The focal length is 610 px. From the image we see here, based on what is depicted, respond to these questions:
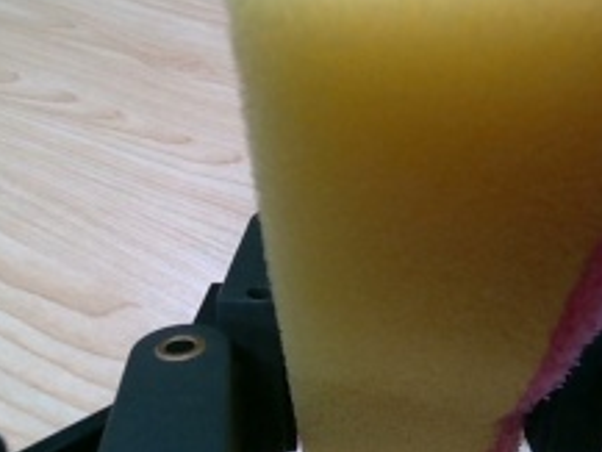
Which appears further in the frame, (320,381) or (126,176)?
(126,176)

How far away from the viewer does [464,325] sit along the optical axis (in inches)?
1.79

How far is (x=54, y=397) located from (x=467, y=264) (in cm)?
22.0

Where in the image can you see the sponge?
(456, 178)

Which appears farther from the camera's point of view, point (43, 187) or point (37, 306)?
point (43, 187)

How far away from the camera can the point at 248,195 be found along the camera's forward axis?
292mm

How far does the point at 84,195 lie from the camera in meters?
0.302

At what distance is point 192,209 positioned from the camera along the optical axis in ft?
0.946

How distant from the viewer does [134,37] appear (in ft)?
1.338

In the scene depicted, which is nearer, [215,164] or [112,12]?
[215,164]

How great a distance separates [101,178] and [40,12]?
0.202 m

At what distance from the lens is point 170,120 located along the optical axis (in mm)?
340

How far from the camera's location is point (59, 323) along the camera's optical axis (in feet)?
0.817

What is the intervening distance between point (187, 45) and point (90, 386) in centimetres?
24.3

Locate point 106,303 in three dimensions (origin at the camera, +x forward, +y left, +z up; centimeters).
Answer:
(25.4, 7.9, -3.2)

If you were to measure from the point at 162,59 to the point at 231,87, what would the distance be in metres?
0.059

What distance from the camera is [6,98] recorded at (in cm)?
36.7

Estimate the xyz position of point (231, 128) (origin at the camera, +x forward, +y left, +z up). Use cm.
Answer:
(33.1, 3.7, 5.2)
